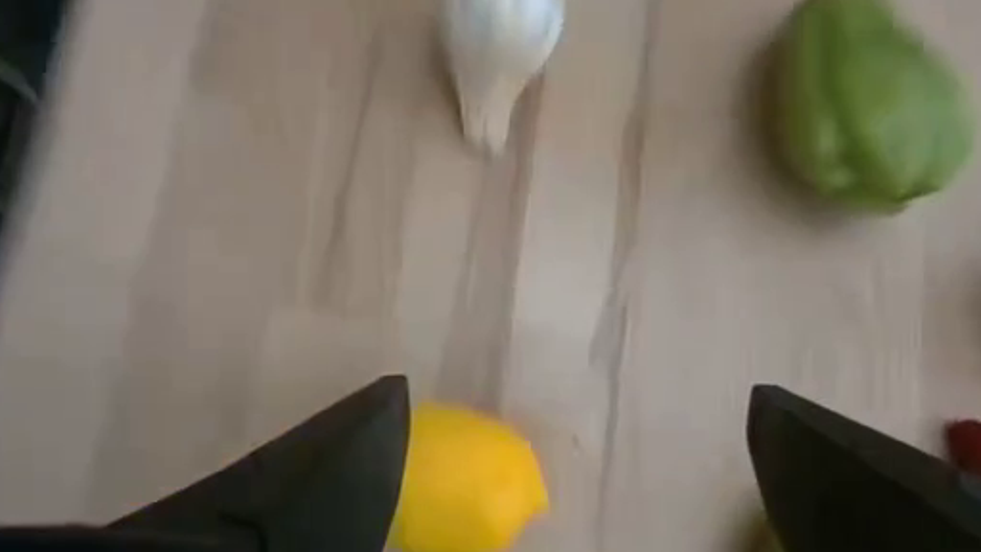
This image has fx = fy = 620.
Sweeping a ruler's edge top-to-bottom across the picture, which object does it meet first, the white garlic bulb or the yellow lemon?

The white garlic bulb.

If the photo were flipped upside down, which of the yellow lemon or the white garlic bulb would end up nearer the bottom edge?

The white garlic bulb.

